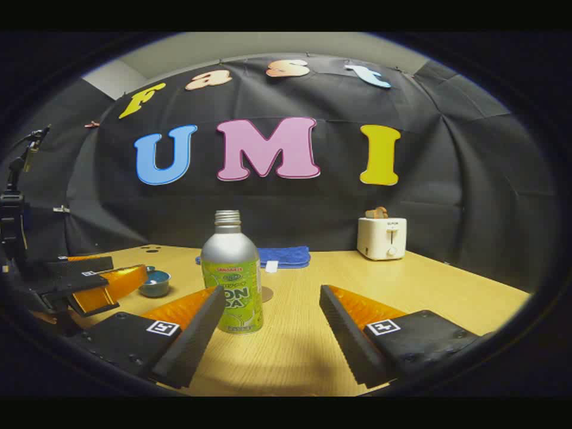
**Question:** quick q: the white toaster at (381, 237) under 30 cm from the cam?
**Answer:** no

**Question:** Is the surface at (303, 223) less than 40 cm from the camera?
**Answer:** no

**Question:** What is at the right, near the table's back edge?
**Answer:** A white toaster

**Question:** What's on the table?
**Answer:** Bottle, small bowl, blue cloth, toaster

**Question:** dist the spot at (154, 283) to the spot at (267, 293) (centimeters)? Answer in a sentence.
**Answer:** They're about 22.5 cm apart.

**Question:** Estimate depth: the spot at (267, 293). Give it in centimeters. Answer in a sentence.
**Answer:** The camera is 35.1 cm from the spot at (267, 293).

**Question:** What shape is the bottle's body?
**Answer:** Cylindrical

